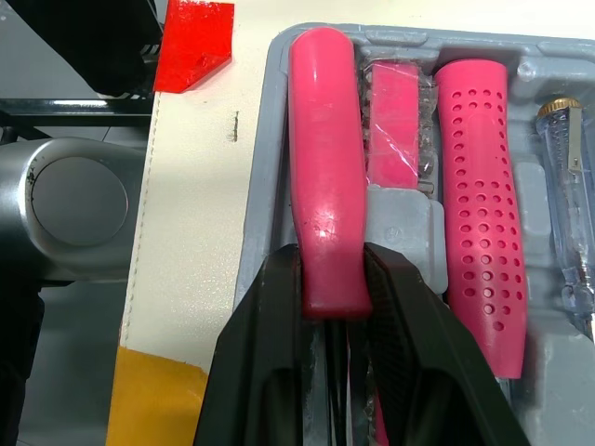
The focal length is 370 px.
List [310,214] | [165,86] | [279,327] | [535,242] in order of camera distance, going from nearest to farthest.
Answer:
[279,327] < [310,214] < [535,242] < [165,86]

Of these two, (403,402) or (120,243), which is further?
(120,243)

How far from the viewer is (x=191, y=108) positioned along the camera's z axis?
143mm

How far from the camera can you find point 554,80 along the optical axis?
116 millimetres

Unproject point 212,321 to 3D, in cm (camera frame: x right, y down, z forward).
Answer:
(-2.8, 3.2, 12.1)

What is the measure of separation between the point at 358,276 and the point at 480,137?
64 mm

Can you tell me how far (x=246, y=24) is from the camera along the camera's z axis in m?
0.153

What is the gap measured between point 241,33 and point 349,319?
0.127 m

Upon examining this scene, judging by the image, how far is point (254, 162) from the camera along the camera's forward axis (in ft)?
0.361

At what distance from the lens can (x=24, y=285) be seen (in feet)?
0.719

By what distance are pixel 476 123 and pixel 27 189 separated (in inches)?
8.61

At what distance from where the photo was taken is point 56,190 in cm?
20.6

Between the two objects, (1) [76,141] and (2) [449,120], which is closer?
(2) [449,120]

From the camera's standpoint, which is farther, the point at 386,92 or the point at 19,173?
the point at 19,173

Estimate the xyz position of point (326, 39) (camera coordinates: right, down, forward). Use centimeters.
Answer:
(0.8, -5.4, 10.6)

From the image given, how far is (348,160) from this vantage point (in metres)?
0.099

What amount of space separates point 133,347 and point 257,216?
65 millimetres

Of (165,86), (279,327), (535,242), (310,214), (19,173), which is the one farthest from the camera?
(19,173)

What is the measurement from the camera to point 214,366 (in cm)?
6.2

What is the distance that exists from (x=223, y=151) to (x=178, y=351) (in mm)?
72

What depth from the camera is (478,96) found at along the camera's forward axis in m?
0.116

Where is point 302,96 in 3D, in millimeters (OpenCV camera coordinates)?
(1, -37, 104)

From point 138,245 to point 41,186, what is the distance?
11.4 centimetres
